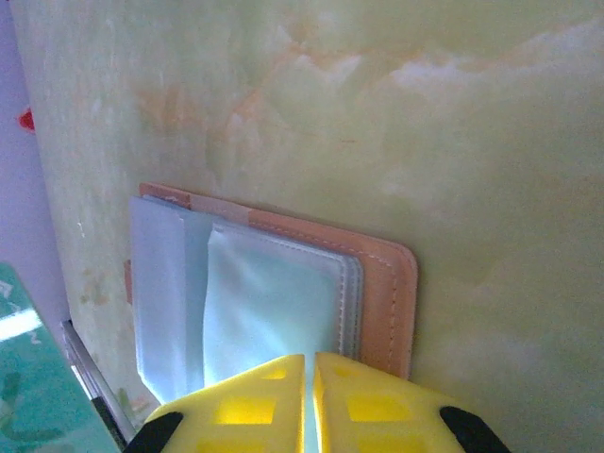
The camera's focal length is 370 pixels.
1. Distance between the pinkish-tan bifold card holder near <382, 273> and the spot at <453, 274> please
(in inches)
0.6 inches
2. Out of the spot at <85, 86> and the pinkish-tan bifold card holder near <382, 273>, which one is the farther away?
the spot at <85, 86>
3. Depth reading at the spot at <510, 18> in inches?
2.2 inches
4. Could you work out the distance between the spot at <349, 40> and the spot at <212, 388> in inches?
3.1 inches
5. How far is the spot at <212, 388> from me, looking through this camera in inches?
2.9 inches
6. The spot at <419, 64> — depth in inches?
2.7 inches
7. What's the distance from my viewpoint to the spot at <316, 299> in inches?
3.6 inches
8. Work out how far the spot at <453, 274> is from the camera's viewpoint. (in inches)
2.8 inches
